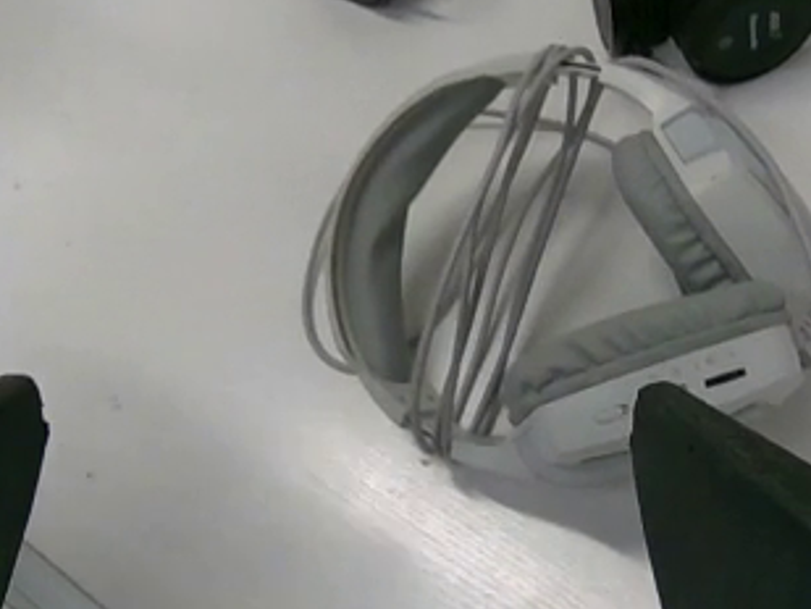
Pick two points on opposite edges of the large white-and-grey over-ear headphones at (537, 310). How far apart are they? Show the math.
Actual span ≈ 19.5 cm
Opposite edges: (418, 439), (724, 110)
Span in the image = √((724 − 418)² + (439 − 110)²) = 449 px
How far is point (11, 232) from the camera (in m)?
0.646
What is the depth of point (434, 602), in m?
0.446
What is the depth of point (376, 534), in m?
0.470
